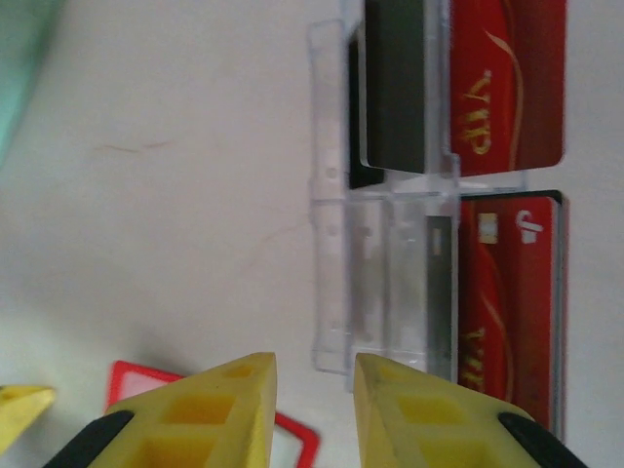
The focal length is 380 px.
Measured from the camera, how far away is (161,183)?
0.28 metres

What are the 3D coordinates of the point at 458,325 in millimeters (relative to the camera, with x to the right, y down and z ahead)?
(59, 36, 150)

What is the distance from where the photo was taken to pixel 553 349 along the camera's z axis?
4.54 inches

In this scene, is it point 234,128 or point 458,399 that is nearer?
point 458,399

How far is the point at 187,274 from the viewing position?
282 mm

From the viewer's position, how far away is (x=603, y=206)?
20.4 centimetres

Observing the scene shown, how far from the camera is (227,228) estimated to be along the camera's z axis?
0.27 m

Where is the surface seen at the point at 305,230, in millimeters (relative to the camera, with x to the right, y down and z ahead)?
(-3, -2, 253)

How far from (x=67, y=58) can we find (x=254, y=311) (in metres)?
0.25

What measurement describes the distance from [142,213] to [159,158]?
0.143 feet

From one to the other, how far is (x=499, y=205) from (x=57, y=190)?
33.1 cm

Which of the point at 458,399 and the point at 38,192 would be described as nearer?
the point at 458,399

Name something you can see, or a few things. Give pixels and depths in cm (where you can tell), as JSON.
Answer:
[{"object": "red VIP card", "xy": [507, 88], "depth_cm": 12.9}, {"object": "clear plastic rack", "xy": [380, 274]}]

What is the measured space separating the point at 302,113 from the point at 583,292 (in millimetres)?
195

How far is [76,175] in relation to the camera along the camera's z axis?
12.11 inches

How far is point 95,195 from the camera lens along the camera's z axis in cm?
30.3

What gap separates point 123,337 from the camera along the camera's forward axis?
30.3 centimetres

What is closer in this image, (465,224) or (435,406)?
(435,406)
